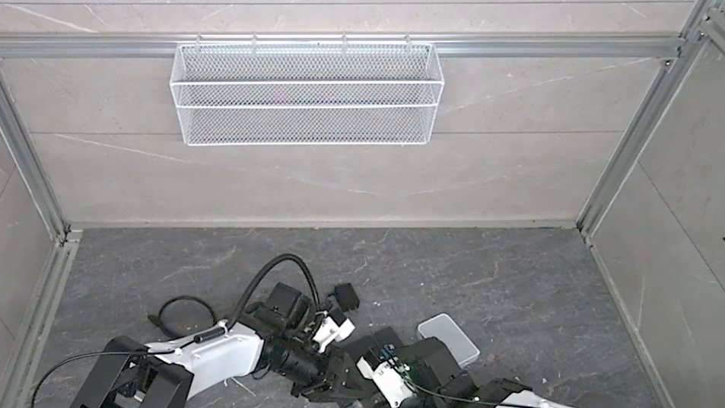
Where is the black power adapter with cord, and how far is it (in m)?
(347, 297), 1.098 m
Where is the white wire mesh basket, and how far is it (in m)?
(389, 99), 0.909 m
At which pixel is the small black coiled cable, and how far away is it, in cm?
(157, 319), 106.2 cm
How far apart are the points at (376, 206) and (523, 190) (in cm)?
31.9
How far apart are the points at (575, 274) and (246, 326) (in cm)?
78.1
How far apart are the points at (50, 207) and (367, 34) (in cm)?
75.8
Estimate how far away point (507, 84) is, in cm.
101.0
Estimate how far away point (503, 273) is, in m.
1.152
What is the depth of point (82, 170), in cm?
116.7
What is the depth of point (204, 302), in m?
1.095
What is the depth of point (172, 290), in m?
1.125
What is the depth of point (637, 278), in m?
1.121
